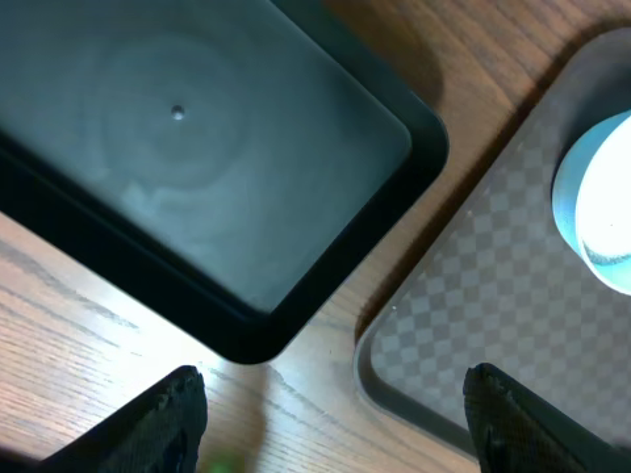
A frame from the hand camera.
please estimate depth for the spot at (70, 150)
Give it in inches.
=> Roughly 10.3 in.
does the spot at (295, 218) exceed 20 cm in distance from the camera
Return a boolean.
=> True
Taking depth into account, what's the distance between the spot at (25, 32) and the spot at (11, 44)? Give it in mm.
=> I'd say 11 mm.
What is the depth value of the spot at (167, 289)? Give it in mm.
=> Looks like 273 mm.
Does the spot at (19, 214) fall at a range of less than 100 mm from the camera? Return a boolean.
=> False
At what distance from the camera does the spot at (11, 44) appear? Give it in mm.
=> Somewhere near 244 mm.
